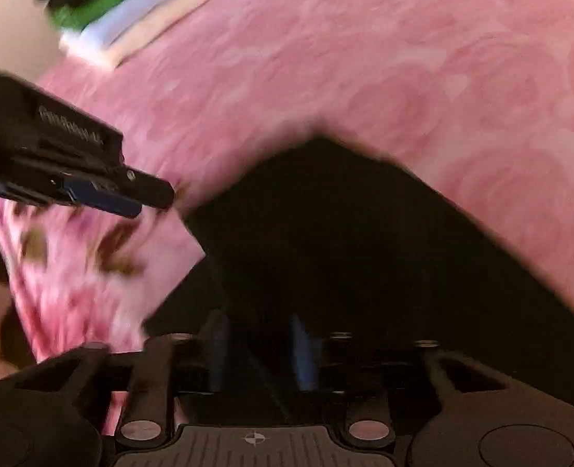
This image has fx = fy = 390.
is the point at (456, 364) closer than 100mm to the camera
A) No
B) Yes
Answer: B
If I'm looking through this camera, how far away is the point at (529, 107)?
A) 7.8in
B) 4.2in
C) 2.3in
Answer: A
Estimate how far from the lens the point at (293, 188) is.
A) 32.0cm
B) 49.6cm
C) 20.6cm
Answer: C
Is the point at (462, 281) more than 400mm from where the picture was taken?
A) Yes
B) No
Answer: B
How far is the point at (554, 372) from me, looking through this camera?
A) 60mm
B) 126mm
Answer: B
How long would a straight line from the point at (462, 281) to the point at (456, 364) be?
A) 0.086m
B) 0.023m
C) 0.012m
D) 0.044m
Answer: A
